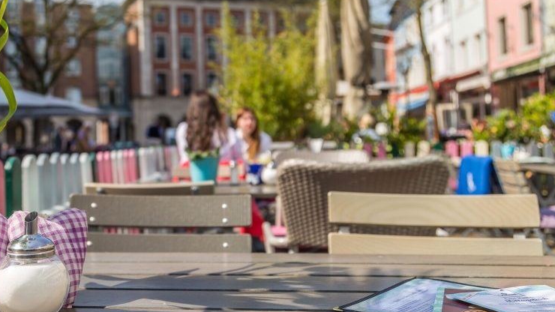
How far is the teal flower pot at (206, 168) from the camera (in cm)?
448.0
